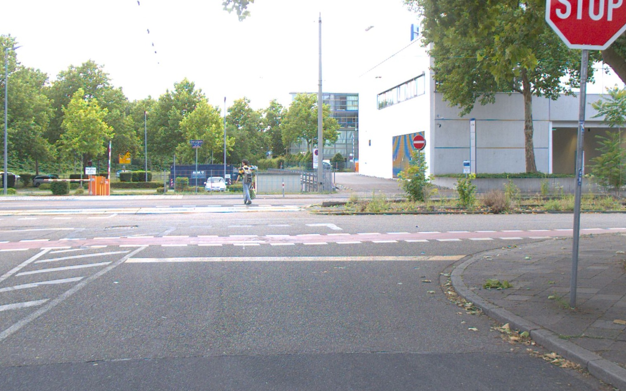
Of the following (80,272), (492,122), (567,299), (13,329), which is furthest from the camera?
(492,122)

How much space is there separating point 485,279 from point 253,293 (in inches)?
130

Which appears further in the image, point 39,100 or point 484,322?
point 39,100

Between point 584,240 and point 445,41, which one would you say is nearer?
point 445,41

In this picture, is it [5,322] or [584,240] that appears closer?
[5,322]

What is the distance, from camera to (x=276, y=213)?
22.0m

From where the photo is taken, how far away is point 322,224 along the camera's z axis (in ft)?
56.8

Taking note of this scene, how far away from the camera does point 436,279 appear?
9414 mm

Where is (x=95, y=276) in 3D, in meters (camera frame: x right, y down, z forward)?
(-2.98, 1.05, 9.18)

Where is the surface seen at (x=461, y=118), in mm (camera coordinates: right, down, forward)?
(10242, -5103, 45896)

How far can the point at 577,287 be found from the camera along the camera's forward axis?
8073 millimetres

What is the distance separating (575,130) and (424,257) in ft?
170

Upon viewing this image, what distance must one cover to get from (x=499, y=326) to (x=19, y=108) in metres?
77.6

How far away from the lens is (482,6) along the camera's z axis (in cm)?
1118

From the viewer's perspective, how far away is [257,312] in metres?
7.05

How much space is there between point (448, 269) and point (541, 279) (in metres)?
1.86

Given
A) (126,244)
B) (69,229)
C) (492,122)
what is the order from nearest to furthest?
1. (126,244)
2. (69,229)
3. (492,122)

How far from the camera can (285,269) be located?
10091mm

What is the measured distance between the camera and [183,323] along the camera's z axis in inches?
266

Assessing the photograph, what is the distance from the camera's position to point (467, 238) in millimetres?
14275

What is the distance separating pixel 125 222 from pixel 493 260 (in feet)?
37.2

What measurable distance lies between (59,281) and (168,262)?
226 cm

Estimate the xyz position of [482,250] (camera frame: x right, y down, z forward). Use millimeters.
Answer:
(3190, 982, 12557)
